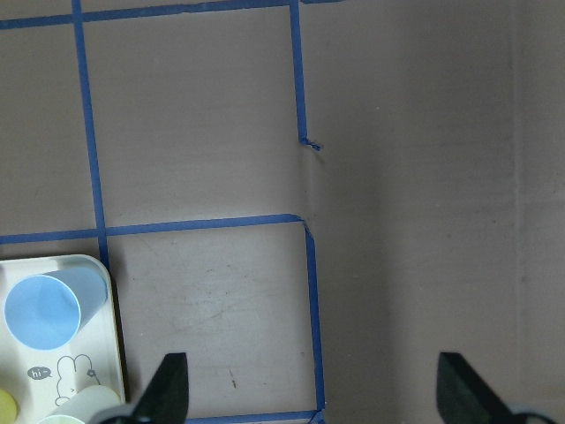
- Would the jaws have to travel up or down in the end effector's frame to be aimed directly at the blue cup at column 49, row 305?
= down
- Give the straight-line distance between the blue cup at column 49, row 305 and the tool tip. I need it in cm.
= 40.7
